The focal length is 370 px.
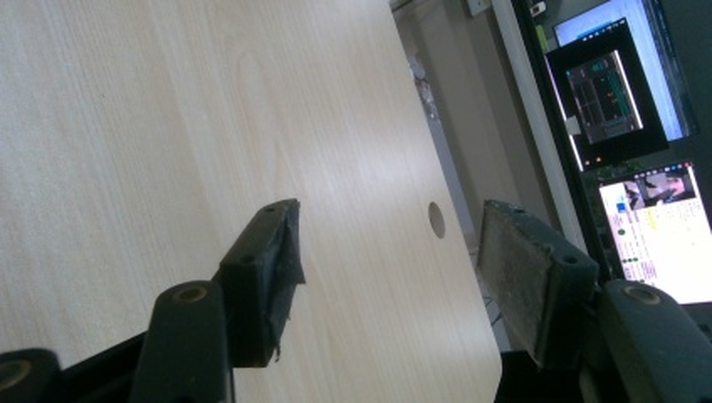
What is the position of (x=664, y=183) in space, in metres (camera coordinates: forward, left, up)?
(2.150, -1.833, 0.103)

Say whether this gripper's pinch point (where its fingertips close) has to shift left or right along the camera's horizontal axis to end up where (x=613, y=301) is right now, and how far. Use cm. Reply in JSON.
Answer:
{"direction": "right", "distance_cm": 3.5}

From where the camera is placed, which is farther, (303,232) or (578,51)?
(578,51)

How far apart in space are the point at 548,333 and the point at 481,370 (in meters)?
0.473

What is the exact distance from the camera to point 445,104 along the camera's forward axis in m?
2.014

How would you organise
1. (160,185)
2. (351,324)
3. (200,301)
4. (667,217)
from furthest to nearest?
(667,217) > (351,324) > (160,185) > (200,301)

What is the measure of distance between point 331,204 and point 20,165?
0.649 ft

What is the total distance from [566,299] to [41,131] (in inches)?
7.59

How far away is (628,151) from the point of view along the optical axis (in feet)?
6.746

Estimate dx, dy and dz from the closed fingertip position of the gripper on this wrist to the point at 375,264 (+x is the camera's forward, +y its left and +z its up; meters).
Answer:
(0.225, -0.010, -0.052)

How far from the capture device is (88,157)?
0.160 metres

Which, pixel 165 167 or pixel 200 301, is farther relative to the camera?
pixel 165 167

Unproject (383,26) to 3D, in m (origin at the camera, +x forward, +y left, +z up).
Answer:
(0.511, -0.040, 0.246)

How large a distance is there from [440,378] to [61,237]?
36.5 centimetres

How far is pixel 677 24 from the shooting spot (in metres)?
2.417

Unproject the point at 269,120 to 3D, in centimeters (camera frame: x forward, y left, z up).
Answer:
(26.5, 6.2, 5.9)

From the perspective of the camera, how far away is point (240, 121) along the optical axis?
242 mm

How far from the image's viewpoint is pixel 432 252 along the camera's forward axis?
1.486 ft

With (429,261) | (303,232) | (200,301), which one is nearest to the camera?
(200,301)

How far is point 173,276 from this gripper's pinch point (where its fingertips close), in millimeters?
122

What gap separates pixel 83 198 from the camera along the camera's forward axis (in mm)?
155

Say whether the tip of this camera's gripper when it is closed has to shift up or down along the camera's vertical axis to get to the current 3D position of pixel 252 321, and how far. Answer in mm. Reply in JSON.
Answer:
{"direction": "down", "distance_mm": 17}

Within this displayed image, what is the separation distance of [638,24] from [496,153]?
1577 mm

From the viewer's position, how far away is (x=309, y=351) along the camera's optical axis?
241 mm

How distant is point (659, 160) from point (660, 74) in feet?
2.474

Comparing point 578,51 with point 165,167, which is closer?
point 165,167

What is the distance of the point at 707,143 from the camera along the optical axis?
2147 mm
